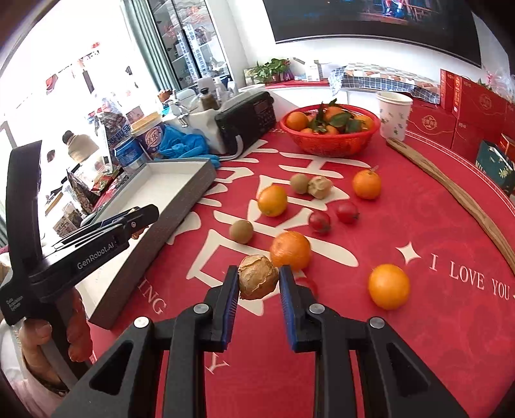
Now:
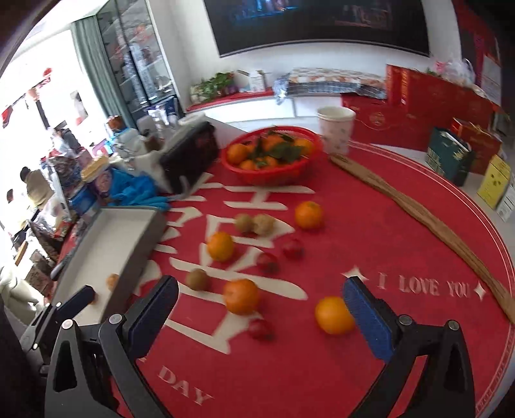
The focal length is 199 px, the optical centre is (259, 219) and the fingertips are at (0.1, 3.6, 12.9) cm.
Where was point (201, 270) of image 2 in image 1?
[248, 223]
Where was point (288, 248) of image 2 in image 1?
[344, 211]
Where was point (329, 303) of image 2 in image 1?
[387, 271]
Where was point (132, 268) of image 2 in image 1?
[173, 214]
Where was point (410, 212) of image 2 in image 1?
[461, 202]
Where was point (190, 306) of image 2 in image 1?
[228, 259]
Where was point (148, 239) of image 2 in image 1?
[195, 189]
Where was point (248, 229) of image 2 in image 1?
[303, 190]
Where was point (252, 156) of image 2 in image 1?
[312, 124]
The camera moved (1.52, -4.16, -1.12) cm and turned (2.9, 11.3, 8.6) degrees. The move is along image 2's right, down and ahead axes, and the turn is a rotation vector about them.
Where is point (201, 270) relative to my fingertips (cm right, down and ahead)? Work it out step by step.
Match in image 1: (248, 223)
Lens distortion: too large to triangulate
Estimated depth ≈ 21.6 cm
Right of the camera ≈ -6.7 cm
Down from the camera ≈ 5.9 cm
From the fingertips = (right, down, depth) - fingertips = (-6.7, 5.9, 21.6) - (0.1, 3.6, 12.9) = (-6.8, 2.3, 8.7) cm
Is that point where the fingertips would close? no
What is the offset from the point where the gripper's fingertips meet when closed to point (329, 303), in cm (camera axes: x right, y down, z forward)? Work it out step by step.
Match in image 1: (387, 271)
Lens distortion: too large to triangulate
Estimated depth ≈ 15.5 cm
Right of the camera ≈ 6.1 cm
Down from the camera ≈ 7.4 cm
From the fingertips = (right, down, depth) - fingertips = (6.1, 7.4, 15.5) - (0.1, 3.6, 12.9) = (6.0, 3.8, 2.6) cm
Is that point where the fingertips would close? no
